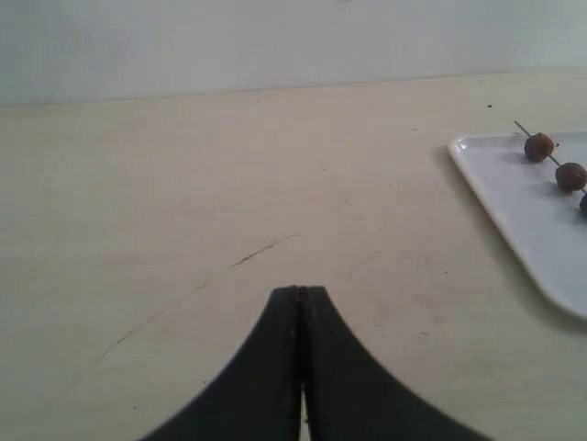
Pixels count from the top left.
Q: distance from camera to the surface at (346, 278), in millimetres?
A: Approximately 350 millimetres.
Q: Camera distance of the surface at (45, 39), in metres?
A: Approximately 0.585 metres.
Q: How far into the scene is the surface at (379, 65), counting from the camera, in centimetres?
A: Approximately 65.3 centimetres.
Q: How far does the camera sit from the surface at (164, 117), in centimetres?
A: Approximately 59.6 centimetres.
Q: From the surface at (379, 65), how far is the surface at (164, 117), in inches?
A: Approximately 12.2 inches.
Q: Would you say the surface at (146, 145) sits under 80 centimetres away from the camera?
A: Yes.
